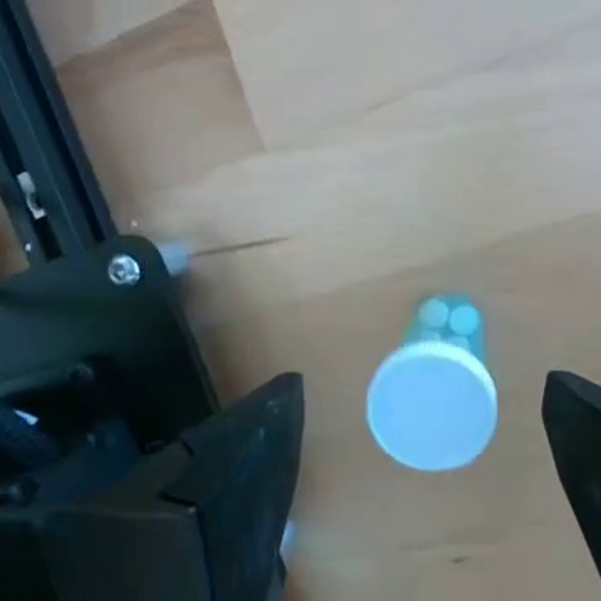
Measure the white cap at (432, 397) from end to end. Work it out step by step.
Actual span ≈ 2.6 cm
Edges: (432, 341), (432, 469)
Span in pixels = 469 - 341 = 128 px
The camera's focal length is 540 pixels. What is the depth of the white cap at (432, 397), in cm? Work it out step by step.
Depth = focal length * actual span / span in pixels = 540 * 2.6 / 128 = 11.0 cm
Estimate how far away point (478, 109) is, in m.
0.150
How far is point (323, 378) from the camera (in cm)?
17.9
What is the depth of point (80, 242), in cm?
16.3
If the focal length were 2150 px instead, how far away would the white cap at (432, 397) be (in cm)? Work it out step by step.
Depth = focal length * actual span / span in pixels = 2150 * 2.6 / 128 = 43.7 cm
